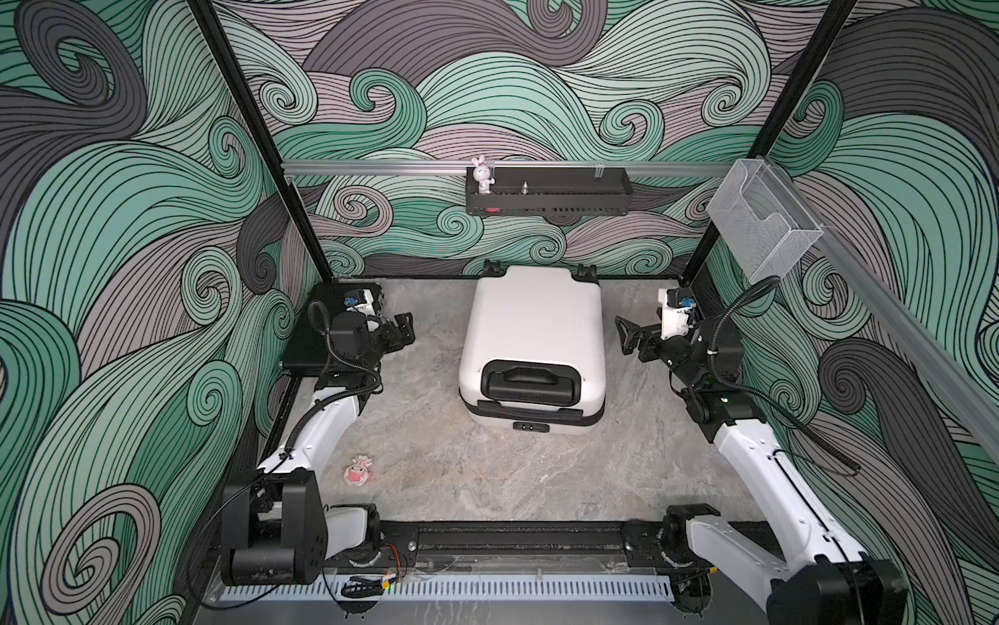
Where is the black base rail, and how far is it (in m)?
(428, 542), 0.762 m
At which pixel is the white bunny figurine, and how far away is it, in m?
(481, 172), 0.894 m
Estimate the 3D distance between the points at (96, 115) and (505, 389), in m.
0.782
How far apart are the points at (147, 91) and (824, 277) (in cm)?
128.8
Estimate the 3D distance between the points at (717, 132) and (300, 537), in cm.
113.4
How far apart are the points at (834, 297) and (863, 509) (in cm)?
39.3
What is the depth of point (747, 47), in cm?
77.9
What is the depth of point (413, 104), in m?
0.872
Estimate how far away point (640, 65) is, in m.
0.814
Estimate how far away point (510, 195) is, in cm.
96.9
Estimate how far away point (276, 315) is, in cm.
98.6
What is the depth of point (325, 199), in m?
1.061
